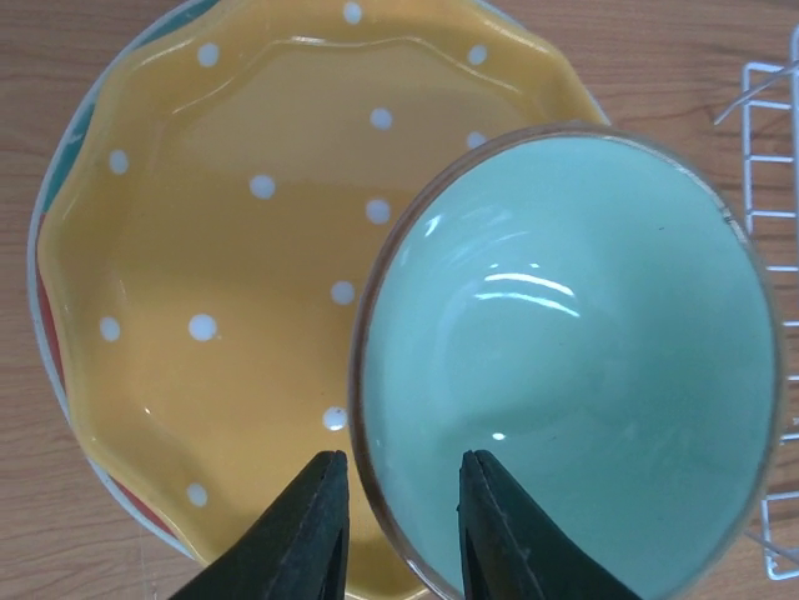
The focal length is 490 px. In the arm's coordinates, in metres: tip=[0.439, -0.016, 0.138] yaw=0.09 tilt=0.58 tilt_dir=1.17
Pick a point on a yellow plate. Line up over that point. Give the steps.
Yellow plate: at (259, 146)
Spot straight below the gripper: (392, 471)
Error right in the image ≈ -0.027 m
Error up in the image ≈ 0.088 m
Image right, in the arm's axes = (cos(yaw), sin(yaw)) = (cos(0.09), sin(0.09)) = (0.996, 0.090)
Image up, in the arm's axes = (-sin(yaw), cos(yaw)) = (-0.090, 0.996)
Move = error right × image right + error up × image up = -0.027 × (0.996, 0.090) + 0.088 × (-0.090, 0.996) = (-0.035, 0.085) m
Goal = tip + move = (0.439, -0.016) + (-0.035, 0.085) = (0.404, 0.069) m
Length of the move = √((-0.035)² + 0.085²) = 0.092 m
Lined up before the move (within 0.02 m)? 0.092 ≥ 0.02, so no
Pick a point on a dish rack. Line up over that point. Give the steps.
Dish rack: at (778, 569)
Spot straight below the gripper: (392, 471)
Error right in the image ≈ 0.265 m
Error up in the image ≈ -0.108 m
Image right, in the arm's axes = (cos(yaw), sin(yaw)) = (cos(0.09), sin(0.09)) = (0.996, 0.090)
Image up, in the arm's axes = (-sin(yaw), cos(yaw)) = (-0.090, 0.996)
Move = error right × image right + error up × image up = 0.265 × (0.996, 0.090) + (-0.108) × (-0.090, 0.996) = (0.274, -0.084) m
Goal = tip + move = (0.439, -0.016) + (0.274, -0.084) = (0.713, -0.100) m
Length of the move = √(0.274² + (-0.084)²) = 0.287 m
Lined up before the move (within 0.02 m)? 0.287 ≥ 0.02, so no
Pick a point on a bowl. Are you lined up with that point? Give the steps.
Bowl: at (567, 318)
Spot straight below the gripper: (392, 471)
Error right in the image ≈ 0.062 m
Error up in the image ≈ 0.033 m
Image right, in the arm's axes = (cos(yaw), sin(yaw)) = (cos(0.09), sin(0.09)) = (0.996, 0.090)
Image up, in the arm's axes = (-sin(yaw), cos(yaw)) = (-0.090, 0.996)
Move = error right × image right + error up × image up = 0.062 × (0.996, 0.090) + 0.033 × (-0.090, 0.996) = (0.059, 0.038) m
Goal = tip + move = (0.439, -0.016) + (0.059, 0.038) = (0.498, 0.022) m
Length of the move = √(0.059² + 0.038²) = 0.070 m
Lined up (within 0.02 m)? 0.070 ≥ 0.02, so no
